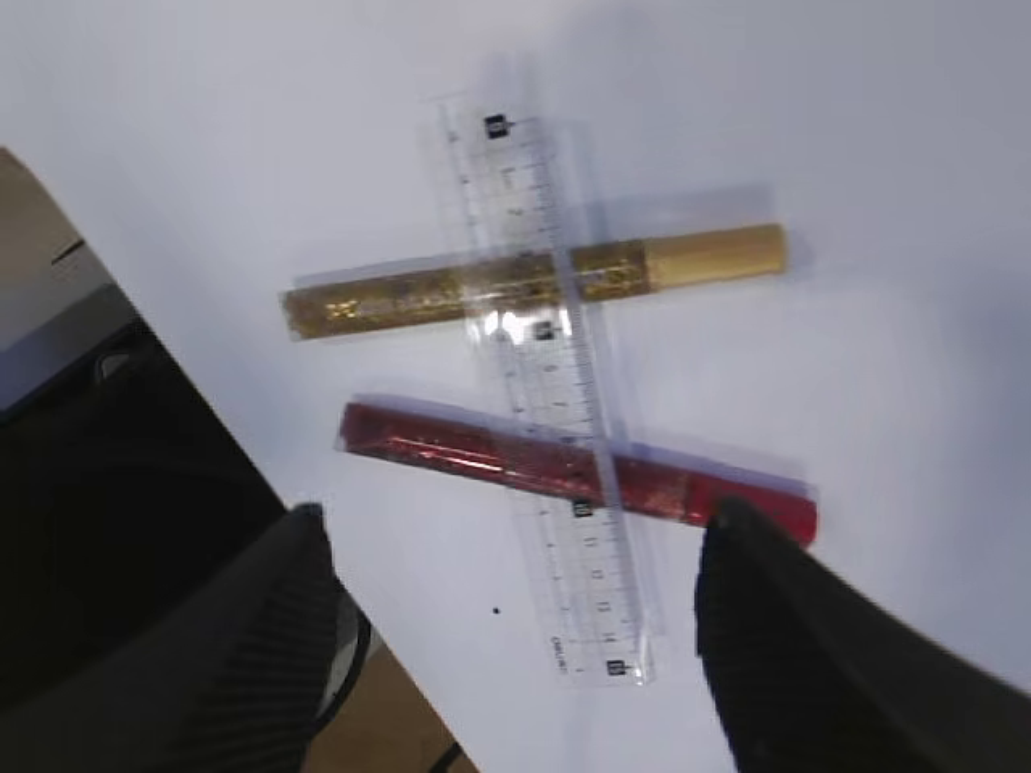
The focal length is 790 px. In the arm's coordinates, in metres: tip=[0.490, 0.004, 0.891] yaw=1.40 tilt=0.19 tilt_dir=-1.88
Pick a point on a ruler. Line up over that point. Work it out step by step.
Ruler: at (546, 388)
Where the gripper would land: (568, 329)
Gap right in the picture ~ -0.005 m
Gap up in the picture ~ -0.018 m
Picture right, in the arm's axes = (cos(yaw), sin(yaw)) = (cos(1.40), sin(1.40)) = (0.170, 0.985)
Picture up, in the arm's axes = (-sin(yaw), cos(yaw)) = (-0.985, 0.170)
Move = gap right * picture right + gap up * picture up = -0.005 * (0.170, 0.985) + (-0.018) * (-0.985, 0.170) = (0.017, -0.008) m
Target = tip + move = (0.490, 0.004) + (0.017, -0.008) = (0.507, -0.004) m
Distance to move = sqrt(0.017**2 + (-0.008)**2) = 0.019 m
Lined up before moving (within 0.02 m)? 0.019 < 0.02, so yes
